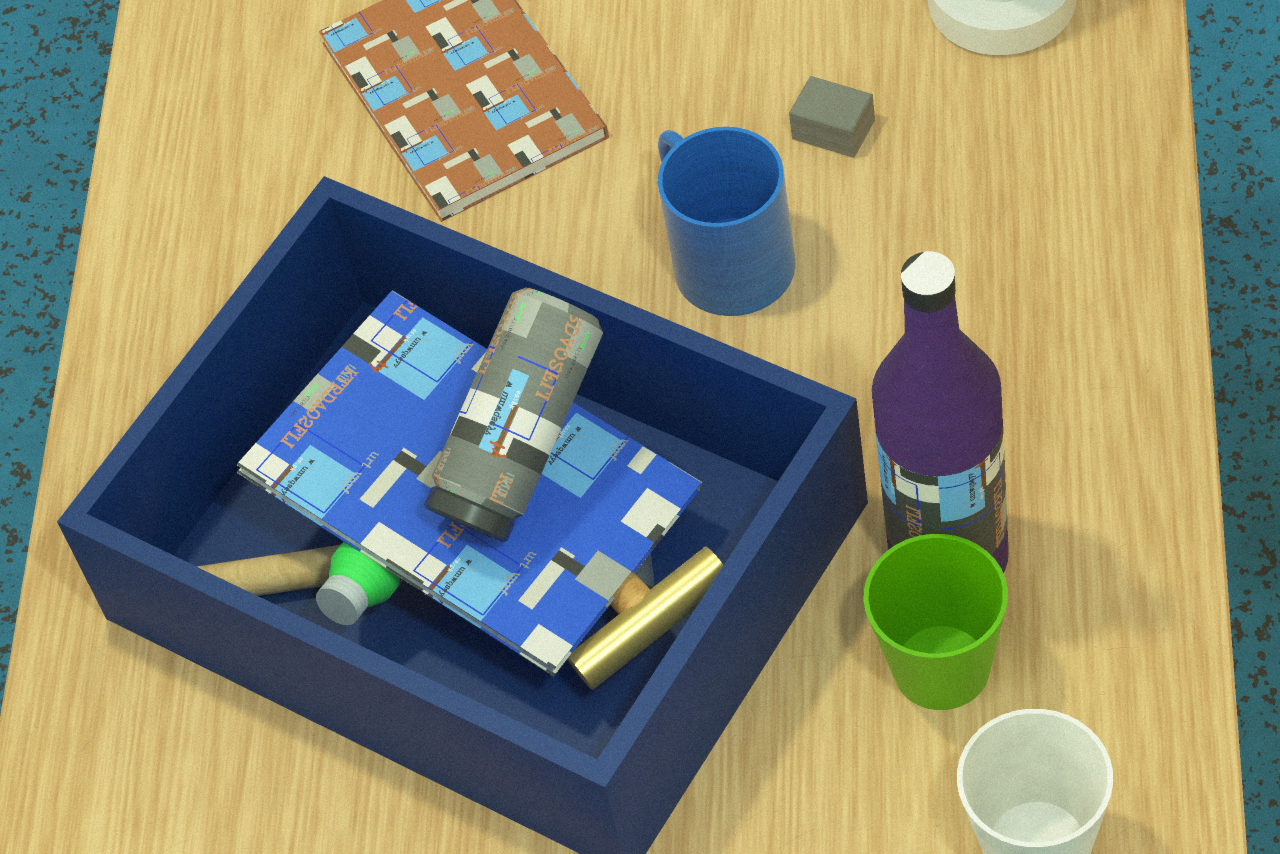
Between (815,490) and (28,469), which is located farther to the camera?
(28,469)

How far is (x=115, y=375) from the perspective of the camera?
2202mm

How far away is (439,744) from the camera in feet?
6.363

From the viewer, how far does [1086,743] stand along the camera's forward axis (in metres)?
1.869

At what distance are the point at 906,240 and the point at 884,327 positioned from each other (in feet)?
0.240

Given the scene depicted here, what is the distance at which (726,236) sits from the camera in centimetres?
209.5

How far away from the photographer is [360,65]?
231.3cm

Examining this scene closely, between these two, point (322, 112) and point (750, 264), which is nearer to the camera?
point (750, 264)

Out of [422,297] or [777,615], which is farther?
[422,297]

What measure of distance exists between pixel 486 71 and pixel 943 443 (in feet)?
1.886

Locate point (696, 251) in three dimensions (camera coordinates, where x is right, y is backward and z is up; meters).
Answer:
(0.037, -2.116, 0.115)

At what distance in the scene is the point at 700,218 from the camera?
219.9 cm

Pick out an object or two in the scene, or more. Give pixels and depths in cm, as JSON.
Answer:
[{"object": "jar", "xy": [513, 413], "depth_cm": 194.7}, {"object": "cup", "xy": [1035, 784], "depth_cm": 192.4}]

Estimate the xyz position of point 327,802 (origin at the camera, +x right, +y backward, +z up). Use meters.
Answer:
(-0.194, -1.999, -0.233)

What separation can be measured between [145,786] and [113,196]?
47.8 cm

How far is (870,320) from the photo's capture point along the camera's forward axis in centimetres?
215.3

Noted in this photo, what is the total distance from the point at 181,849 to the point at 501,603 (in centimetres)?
25.2

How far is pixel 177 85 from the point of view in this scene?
2341 millimetres
